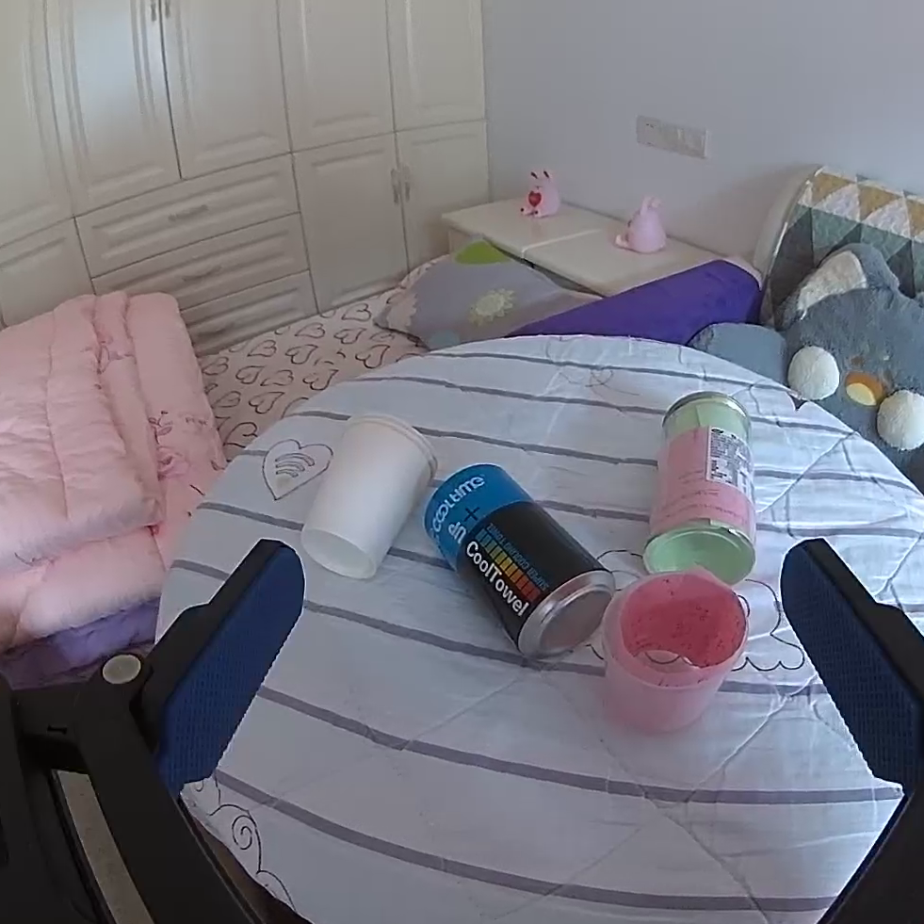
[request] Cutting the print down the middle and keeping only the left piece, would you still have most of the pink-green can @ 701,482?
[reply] No
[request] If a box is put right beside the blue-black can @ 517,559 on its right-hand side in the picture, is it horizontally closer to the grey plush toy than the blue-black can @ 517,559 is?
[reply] Yes
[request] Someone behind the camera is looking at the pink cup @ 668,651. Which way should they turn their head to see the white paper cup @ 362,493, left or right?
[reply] Left
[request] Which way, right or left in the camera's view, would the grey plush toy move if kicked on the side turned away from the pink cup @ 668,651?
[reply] Left
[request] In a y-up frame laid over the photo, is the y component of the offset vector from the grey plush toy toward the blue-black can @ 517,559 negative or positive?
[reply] Negative
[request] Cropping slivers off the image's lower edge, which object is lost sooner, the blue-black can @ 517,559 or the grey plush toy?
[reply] The blue-black can
